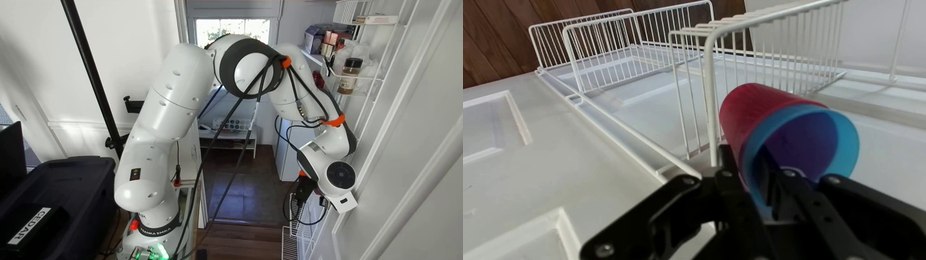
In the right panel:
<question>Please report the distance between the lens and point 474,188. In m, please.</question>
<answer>approx. 0.321 m</answer>
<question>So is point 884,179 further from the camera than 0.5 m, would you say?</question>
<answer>nope</answer>
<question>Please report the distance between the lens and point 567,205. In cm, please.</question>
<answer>approx. 25.5 cm</answer>
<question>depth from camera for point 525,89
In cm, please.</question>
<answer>approx. 68.0 cm</answer>
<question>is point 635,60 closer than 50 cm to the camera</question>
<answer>nope</answer>
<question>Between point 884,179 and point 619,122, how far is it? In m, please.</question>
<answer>approx. 0.326 m</answer>
